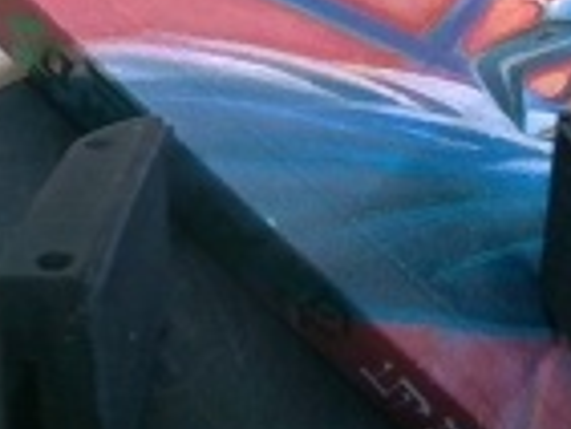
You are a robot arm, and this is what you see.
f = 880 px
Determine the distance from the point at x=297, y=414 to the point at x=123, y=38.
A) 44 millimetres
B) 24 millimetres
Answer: A
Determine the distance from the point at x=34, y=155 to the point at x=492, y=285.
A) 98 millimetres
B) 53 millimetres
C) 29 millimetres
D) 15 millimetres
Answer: B
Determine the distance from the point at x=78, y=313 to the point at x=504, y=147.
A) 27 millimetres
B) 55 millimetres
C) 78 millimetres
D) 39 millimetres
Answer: B
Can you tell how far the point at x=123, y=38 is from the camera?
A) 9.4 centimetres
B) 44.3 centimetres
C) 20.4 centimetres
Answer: A
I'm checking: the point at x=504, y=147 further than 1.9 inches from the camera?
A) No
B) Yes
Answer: B
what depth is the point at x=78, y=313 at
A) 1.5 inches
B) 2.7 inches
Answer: B
